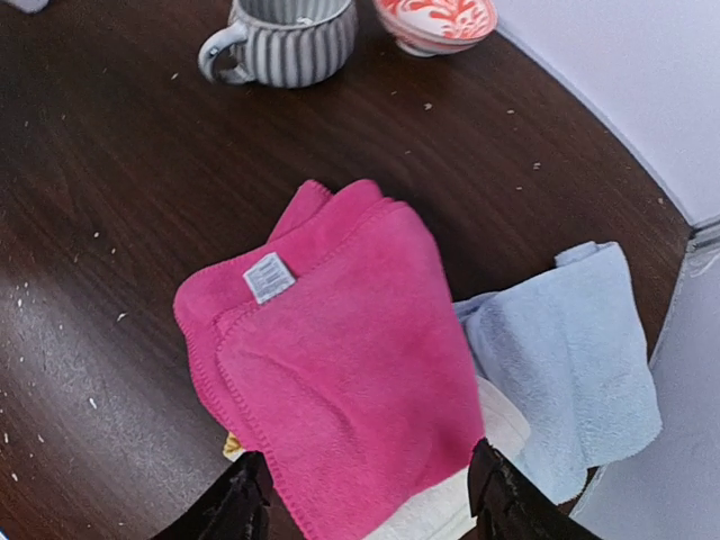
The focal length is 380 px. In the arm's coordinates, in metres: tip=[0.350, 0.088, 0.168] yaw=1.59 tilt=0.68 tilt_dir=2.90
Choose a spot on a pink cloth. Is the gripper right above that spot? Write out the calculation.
Pink cloth: pixel (343, 377)
Going straight down, the gripper lands at: (338, 424)
Offset right in the picture: about 0.003 m
Offset up in the picture: about 0.023 m
Picture right, in the arm's axes = (cos(yaw), sin(yaw)) = (cos(1.59), sin(1.59)) = (-0.019, 1.000)
Picture up, in the arm's axes = (-sin(yaw), cos(yaw)) = (-1.000, -0.019)
Move = offset right * picture right + offset up * picture up = 0.003 * (-0.019, 1.000) + 0.023 * (-1.000, -0.019) = (-0.023, 0.003) m
Target = tip + move = (0.350, 0.088) + (-0.023, 0.003) = (0.327, 0.091) m
Distance to move = sqrt((-0.023)^2 + 0.003^2) = 0.023 m
Lined up (within 0.02 m)? 0.023 >= 0.02, so no
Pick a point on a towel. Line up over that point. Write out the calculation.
Towel: pixel (556, 340)
Going straight down, the gripper lands at: (338, 424)
Offset right in the picture: about 0.162 m
Offset up in the picture: about 0.037 m
Picture right, in the arm's axes = (cos(yaw), sin(yaw)) = (cos(1.59), sin(1.59)) = (-0.019, 1.000)
Picture up, in the arm's axes = (-sin(yaw), cos(yaw)) = (-1.000, -0.019)
Move = offset right * picture right + offset up * picture up = 0.162 * (-0.019, 1.000) + 0.037 * (-1.000, -0.019) = (-0.040, 0.161) m
Target = tip + move = (0.350, 0.088) + (-0.040, 0.161) = (0.310, 0.249) m
Distance to move = sqrt((-0.040)^2 + 0.161^2) = 0.166 m
Lined up to begin with (within 0.02 m)? 0.166 >= 0.02, so no
